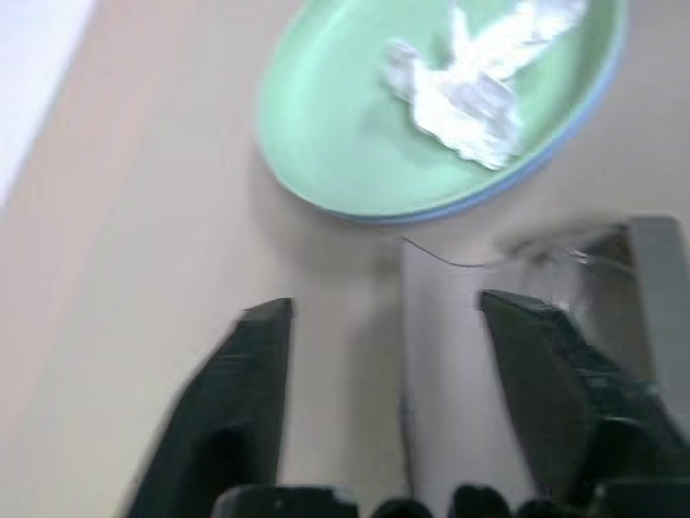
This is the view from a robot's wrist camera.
What's the length of the vector from the spot at (263, 278) to the spot at (146, 176)? (Unit: centimetres)
16.2
How far is the spot at (363, 86) from where the picture was taken? (Unit: centimetres)
24.5
Okay, how far behind the spot at (366, 212) does the spot at (273, 240) sit? (Unit: centimetres)
5.4
Depth-wise, the spot at (10, 396) or the spot at (223, 365): which comes first?
spot at (223, 365)
Where along the depth axis is the spot at (263, 278), counting from the camera? (Unit: centimetres)
25.0
What's the z-distance of the spot at (146, 176) from the camera? (Unit: centimetres)
33.7
